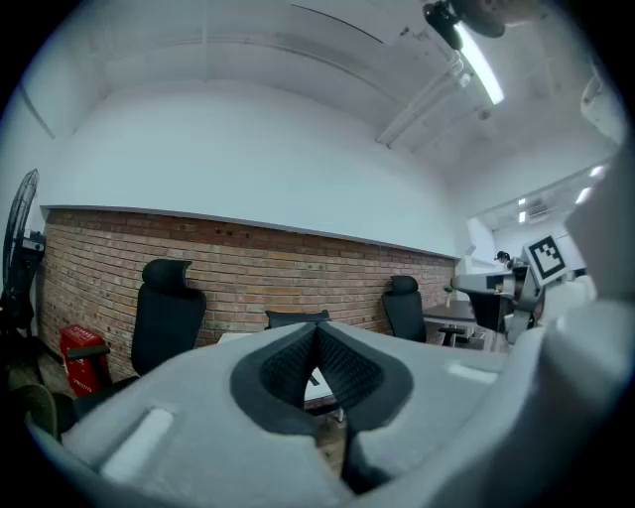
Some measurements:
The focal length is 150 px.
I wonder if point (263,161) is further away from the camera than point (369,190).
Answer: nope
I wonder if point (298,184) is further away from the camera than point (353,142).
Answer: nope
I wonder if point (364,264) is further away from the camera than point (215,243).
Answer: yep
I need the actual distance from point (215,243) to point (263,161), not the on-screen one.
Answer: 0.63 m
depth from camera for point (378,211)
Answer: 1.23 m
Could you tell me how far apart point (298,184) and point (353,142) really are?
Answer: 0.89 m
